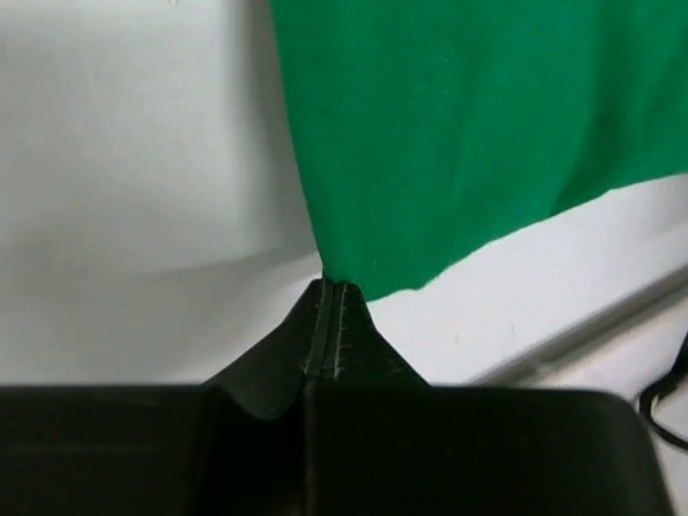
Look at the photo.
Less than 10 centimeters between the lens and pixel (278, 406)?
Yes.
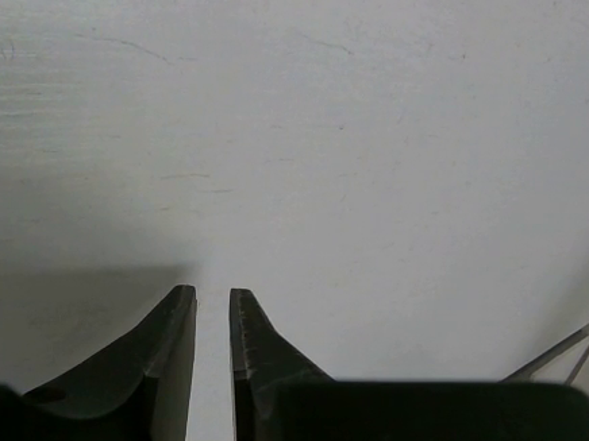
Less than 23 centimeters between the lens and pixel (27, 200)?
Yes.
